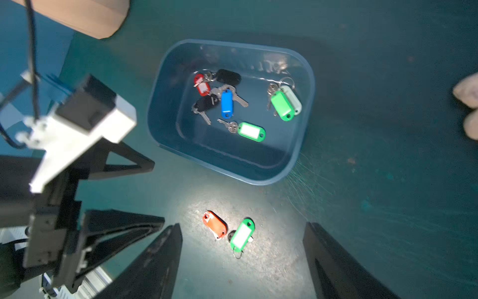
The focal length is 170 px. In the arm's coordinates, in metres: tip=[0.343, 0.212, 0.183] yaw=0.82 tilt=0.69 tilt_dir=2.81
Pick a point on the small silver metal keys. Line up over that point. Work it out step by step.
Small silver metal keys: pixel (241, 101)
Spot straight below the gripper: (278, 197)
Error right in the image ≈ -0.058 m
Error up in the image ≈ 0.151 m
Image right, in the arm's axes = (cos(yaw), sin(yaw)) = (cos(0.82), sin(0.82)) = (0.682, 0.731)
Image up, in the arm's axes = (-sin(yaw), cos(yaw)) = (-0.731, 0.682)
Move = error right × image right + error up × image up = -0.058 × (0.682, 0.731) + 0.151 × (-0.731, 0.682) = (-0.150, 0.061) m
New position = tip + move = (0.343, 0.212) + (-0.150, 0.061) = (0.193, 0.273) m
Length of the move = √((-0.150)² + 0.061²) = 0.162 m
Lined up to begin with (within 0.02 m)? 0.162 ≥ 0.02, so no
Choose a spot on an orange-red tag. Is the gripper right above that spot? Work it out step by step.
Orange-red tag: pixel (214, 224)
Spot straight below the gripper: (278, 197)
Error right in the image ≈ -0.106 m
Error up in the image ≈ -0.046 m
Image right, in the arm's axes = (cos(yaw), sin(yaw)) = (cos(0.82), sin(0.82)) = (0.682, 0.731)
Image up, in the arm's axes = (-sin(yaw), cos(yaw)) = (-0.731, 0.682)
Move = error right × image right + error up × image up = -0.106 × (0.682, 0.731) + (-0.046) × (-0.731, 0.682) = (-0.039, -0.109) m
New position = tip + move = (0.343, 0.212) + (-0.039, -0.109) = (0.304, 0.103) m
Length of the move = √((-0.039)² + (-0.109)²) = 0.116 m
Lined up (within 0.02 m)? 0.116 ≥ 0.02, so no
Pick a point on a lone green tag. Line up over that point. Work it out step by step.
Lone green tag: pixel (251, 132)
Spot straight below the gripper: (278, 197)
Error right in the image ≈ -0.040 m
Error up in the image ≈ 0.097 m
Image right, in the arm's axes = (cos(yaw), sin(yaw)) = (cos(0.82), sin(0.82)) = (0.682, 0.731)
Image up, in the arm's axes = (-sin(yaw), cos(yaw)) = (-0.731, 0.682)
Move = error right × image right + error up × image up = -0.040 × (0.682, 0.731) + 0.097 × (-0.731, 0.682) = (-0.098, 0.037) m
New position = tip + move = (0.343, 0.212) + (-0.098, 0.037) = (0.245, 0.249) m
Length of the move = √((-0.098)² + 0.037²) = 0.105 m
Lined up to begin with (within 0.02 m)? 0.105 ≥ 0.02, so no
